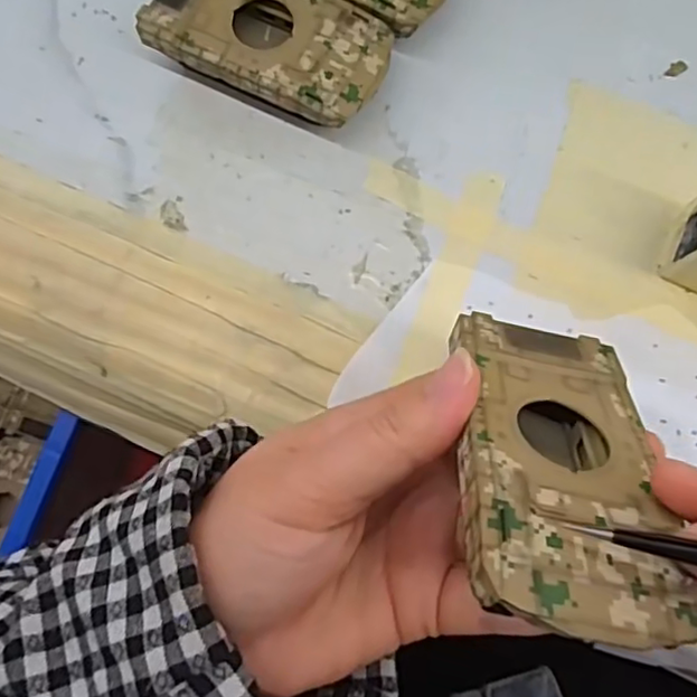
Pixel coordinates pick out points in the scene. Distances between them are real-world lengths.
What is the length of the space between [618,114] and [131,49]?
21.3cm

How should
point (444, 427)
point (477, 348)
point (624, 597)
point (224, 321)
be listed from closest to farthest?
1. point (624, 597)
2. point (444, 427)
3. point (477, 348)
4. point (224, 321)

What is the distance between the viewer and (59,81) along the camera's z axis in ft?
0.940

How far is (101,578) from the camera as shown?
0.619 ft

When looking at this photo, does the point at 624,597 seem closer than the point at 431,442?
Yes

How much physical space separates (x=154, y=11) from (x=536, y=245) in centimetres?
18.0

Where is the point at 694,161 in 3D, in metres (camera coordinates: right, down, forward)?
(0.146, -0.079, 0.281)

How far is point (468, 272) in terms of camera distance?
270 mm

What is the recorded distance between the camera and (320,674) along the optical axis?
20.2cm

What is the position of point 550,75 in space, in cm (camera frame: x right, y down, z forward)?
(8.8, -11.8, 28.5)

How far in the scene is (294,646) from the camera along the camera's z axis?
199 mm

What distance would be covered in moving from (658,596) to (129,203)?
229 mm

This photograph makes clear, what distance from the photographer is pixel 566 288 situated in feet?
0.879

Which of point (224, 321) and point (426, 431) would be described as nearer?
point (426, 431)

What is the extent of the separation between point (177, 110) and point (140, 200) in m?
0.043

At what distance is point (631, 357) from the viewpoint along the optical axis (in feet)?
0.866

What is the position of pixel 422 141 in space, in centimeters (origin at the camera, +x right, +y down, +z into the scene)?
(3.1, -8.8, 28.2)

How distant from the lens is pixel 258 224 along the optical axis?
0.273 m

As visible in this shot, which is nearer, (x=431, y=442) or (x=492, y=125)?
(x=431, y=442)

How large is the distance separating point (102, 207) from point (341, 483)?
16.4 cm

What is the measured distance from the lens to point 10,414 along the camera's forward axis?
52.5 centimetres

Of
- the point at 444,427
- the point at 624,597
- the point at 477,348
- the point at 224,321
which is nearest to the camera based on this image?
the point at 624,597

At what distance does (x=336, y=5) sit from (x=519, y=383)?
0.175 meters
